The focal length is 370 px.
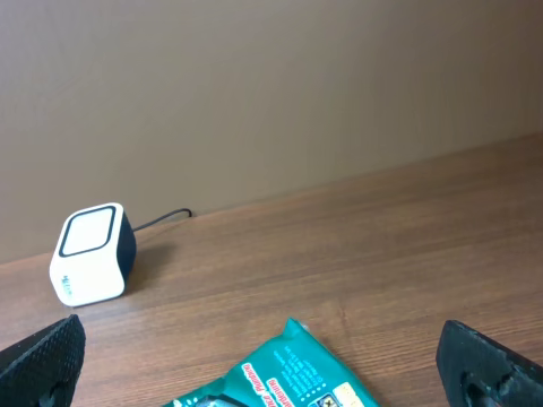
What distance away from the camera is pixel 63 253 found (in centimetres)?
46.3

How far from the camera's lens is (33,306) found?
1.603ft

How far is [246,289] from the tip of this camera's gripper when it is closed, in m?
0.336

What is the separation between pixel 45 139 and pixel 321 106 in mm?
435

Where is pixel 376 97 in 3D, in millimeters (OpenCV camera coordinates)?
(164, -167, 581)

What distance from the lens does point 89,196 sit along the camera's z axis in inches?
23.85

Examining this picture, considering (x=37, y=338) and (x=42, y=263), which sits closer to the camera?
(x=37, y=338)

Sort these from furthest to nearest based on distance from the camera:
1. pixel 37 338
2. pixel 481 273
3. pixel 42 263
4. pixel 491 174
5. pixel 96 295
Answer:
pixel 42 263 > pixel 491 174 > pixel 96 295 > pixel 481 273 > pixel 37 338

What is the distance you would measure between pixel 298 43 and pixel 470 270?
0.378 m

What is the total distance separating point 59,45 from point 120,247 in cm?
30.0

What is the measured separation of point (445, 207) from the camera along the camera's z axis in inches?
19.20

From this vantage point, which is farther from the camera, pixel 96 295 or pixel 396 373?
pixel 96 295

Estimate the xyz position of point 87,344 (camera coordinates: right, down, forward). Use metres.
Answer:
(-0.202, 0.155, 0.395)

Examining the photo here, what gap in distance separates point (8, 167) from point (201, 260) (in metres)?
0.361

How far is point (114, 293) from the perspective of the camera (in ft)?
1.508

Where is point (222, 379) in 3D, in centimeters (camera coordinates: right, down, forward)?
(-3.9, 13.7, 28.5)

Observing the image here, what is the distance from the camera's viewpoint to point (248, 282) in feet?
1.429

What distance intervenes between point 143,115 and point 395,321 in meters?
0.453

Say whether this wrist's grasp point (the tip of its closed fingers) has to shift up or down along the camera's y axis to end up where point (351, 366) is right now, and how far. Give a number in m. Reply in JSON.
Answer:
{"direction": "down", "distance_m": 0.099}

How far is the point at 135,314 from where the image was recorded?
16.70 inches

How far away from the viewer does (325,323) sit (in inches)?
13.79

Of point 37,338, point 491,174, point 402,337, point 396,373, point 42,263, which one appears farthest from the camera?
point 42,263

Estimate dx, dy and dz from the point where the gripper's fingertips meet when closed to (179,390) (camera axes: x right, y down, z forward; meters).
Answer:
(-0.077, 0.128, 0.220)

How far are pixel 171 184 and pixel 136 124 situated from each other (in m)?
0.111

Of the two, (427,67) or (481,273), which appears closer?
(481,273)

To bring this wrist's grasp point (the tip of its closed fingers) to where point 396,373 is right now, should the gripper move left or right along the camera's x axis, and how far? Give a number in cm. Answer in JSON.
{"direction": "right", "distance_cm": 10.0}

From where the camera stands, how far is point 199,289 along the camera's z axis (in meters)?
0.442
